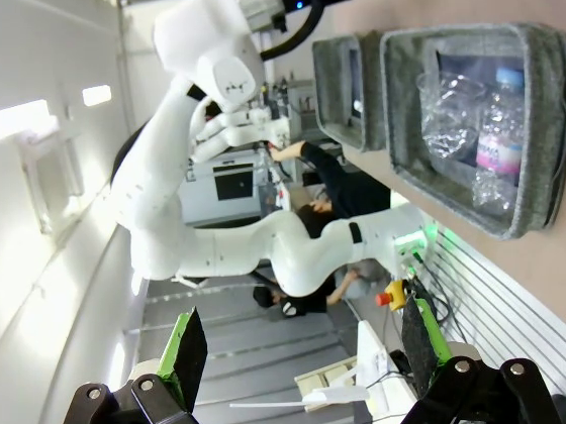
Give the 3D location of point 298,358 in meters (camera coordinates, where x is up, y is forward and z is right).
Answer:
(-1.554, 3.705, 0.161)

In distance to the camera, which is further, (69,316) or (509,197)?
(69,316)

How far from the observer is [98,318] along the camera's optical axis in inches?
113.24

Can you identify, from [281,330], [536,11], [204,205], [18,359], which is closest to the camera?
[536,11]

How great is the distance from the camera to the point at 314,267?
2.707 ft

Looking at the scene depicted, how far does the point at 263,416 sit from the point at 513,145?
3.453 meters

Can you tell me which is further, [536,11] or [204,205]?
[204,205]

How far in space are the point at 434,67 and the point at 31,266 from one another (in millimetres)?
2526

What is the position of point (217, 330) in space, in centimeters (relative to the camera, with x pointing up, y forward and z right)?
(-137.0, 408.9, -75.9)

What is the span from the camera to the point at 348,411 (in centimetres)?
309.9

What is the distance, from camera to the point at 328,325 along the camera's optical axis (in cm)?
406.4

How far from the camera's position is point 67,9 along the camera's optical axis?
3004 millimetres

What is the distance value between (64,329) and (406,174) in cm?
263.4

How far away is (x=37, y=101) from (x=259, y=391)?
3336 mm

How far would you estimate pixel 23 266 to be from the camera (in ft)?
6.435

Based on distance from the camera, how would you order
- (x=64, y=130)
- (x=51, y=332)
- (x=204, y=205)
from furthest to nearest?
(x=204, y=205), (x=64, y=130), (x=51, y=332)

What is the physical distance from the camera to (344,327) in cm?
391.0

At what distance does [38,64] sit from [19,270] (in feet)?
5.778

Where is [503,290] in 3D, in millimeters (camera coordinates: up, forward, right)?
(-152, 623, 431)

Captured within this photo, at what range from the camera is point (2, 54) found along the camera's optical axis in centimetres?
190.6

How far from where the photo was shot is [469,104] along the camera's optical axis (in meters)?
0.446

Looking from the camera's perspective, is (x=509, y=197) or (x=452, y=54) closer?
(x=509, y=197)

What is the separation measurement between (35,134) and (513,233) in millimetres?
3038
